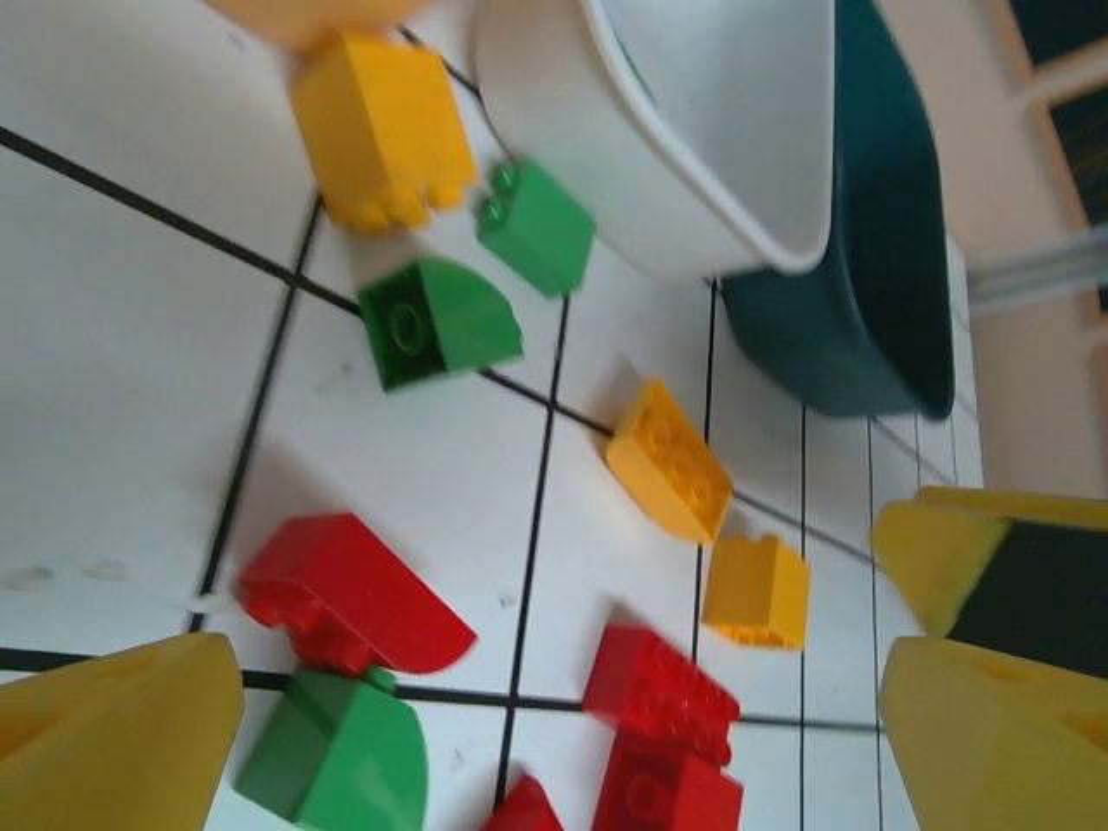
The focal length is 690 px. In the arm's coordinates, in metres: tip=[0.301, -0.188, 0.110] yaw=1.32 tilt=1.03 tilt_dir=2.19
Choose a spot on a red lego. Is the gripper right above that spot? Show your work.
Red lego: at (355, 610)
Going straight down, the gripper lands at: (297, 643)
Offset right in the image ≈ 0.010 m
Offset up in the image ≈ 0.007 m
Image right, in the arm's axes = (cos(yaw), sin(yaw)) = (cos(1.32), sin(1.32)) = (0.248, 0.969)
Image up, in the arm's axes = (-sin(yaw), cos(yaw)) = (-0.969, 0.248)
Move = offset right × image right + offset up × image up = 0.010 × (0.248, 0.969) + 0.007 × (-0.969, 0.248) = (-0.004, 0.011) m
Target = tip + move = (0.301, -0.188) + (-0.004, 0.011) = (0.297, -0.177) m
Length of the move = √((-0.004)² + 0.011²) = 0.012 m
Lined up (within 0.02 m)? 0.012 < 0.02, so yes
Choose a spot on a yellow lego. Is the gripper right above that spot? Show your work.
Yellow lego: at (660, 457)
Going straight down, the gripper lands at: (297, 643)
Offset right in the image ≈ 0.135 m
Offset up in the image ≈ 0.059 m
Image right, in the arm's axes = (cos(yaw), sin(yaw)) = (cos(1.32), sin(1.32)) = (0.248, 0.969)
Image up, in the arm's axes = (-sin(yaw), cos(yaw)) = (-0.969, 0.248)
Move = offset right × image right + offset up × image up = 0.135 × (0.248, 0.969) + 0.059 × (-0.969, 0.248) = (-0.024, 0.145) m
Target = tip + move = (0.301, -0.188) + (-0.024, 0.145) = (0.277, -0.043) m
Length of the move = √((-0.024)² + 0.145²) = 0.147 m
Lined up (within 0.02 m)? 0.147 ≥ 0.02, so no
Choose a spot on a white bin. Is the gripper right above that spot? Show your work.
White bin: at (702, 172)
Going straight down, the gripper lands at: (297, 643)
Offset right in the image ≈ 0.099 m
Offset up in the image ≈ 0.141 m
Image right, in the arm's axes = (cos(yaw), sin(yaw)) = (cos(1.32), sin(1.32)) = (0.248, 0.969)
Image up, in the arm's axes = (-sin(yaw), cos(yaw)) = (-0.969, 0.248)
Move = offset right × image right + offset up × image up = 0.099 × (0.248, 0.969) + 0.141 × (-0.969, 0.248) = (-0.112, 0.131) m
Target = tip + move = (0.301, -0.188) + (-0.112, 0.131) = (0.189, -0.057) m
Length of the move = √((-0.112)² + 0.131²) = 0.172 m
Lined up (within 0.02 m)? 0.172 ≥ 0.02, so no
